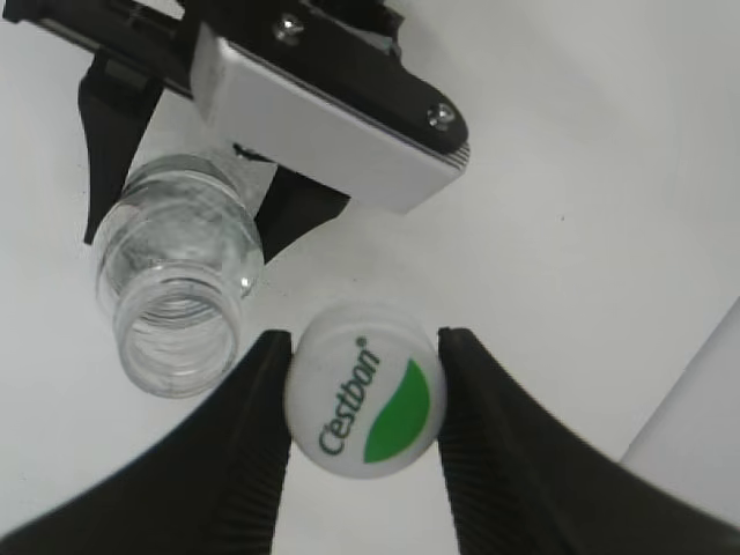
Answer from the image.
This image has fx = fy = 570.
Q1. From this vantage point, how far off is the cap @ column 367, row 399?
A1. About 10cm

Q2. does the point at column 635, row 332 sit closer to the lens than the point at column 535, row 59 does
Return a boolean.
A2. False

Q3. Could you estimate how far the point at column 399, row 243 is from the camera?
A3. About 33cm

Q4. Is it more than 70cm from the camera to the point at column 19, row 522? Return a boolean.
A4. False

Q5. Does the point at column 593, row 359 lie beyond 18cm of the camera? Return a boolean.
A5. True

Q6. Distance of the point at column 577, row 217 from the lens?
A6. About 36cm

